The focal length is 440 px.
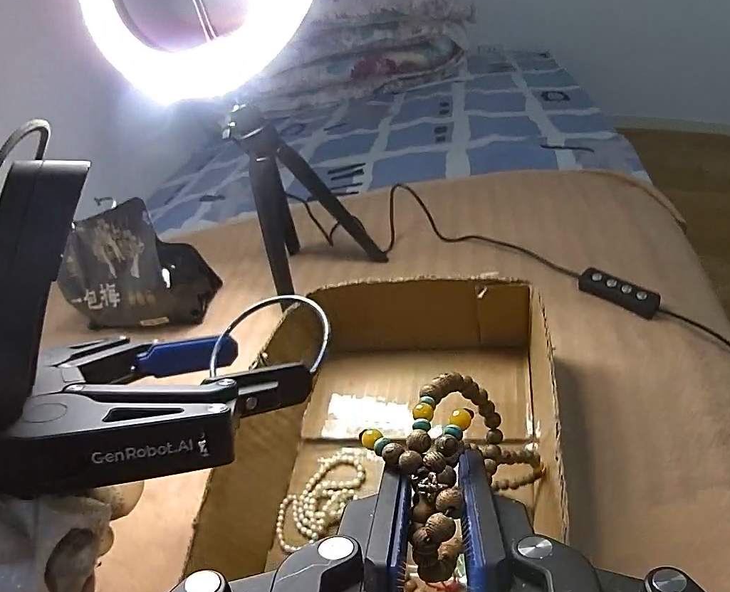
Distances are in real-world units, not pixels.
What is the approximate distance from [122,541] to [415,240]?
1.282 feet

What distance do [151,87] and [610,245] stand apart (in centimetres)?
44.7

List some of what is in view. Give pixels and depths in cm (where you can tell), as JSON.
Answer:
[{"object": "bead necklace", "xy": [442, 447]}, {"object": "black bag", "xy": [114, 275], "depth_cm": 44.9}]

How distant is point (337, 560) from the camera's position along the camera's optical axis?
0.07 m

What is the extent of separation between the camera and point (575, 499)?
20.5 centimetres

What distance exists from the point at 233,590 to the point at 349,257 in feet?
1.33

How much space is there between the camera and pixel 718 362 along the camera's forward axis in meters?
0.24

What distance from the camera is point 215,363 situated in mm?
229

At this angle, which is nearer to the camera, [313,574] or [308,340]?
[313,574]

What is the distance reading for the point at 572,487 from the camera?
0.21 m

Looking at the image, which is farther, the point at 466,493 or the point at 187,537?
the point at 187,537

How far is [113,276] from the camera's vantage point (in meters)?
0.45

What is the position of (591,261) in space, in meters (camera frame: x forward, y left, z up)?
(0.355, -0.200, 0.035)

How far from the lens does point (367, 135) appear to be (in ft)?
2.63

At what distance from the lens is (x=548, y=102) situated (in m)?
0.77

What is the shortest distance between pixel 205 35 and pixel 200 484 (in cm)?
34.2

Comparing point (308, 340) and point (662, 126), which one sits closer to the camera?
point (308, 340)

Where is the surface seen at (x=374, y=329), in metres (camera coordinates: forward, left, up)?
(0.317, -0.007, -0.024)
